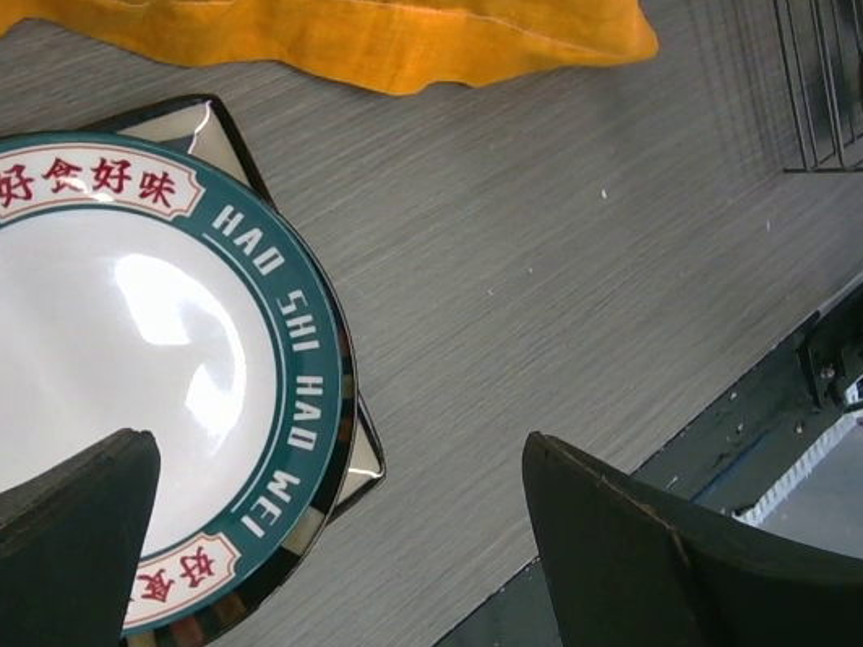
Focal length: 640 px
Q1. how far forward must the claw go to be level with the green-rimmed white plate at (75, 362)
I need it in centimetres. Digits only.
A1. 8.7

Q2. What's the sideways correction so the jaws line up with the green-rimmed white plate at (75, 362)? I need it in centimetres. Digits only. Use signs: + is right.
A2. -10.9

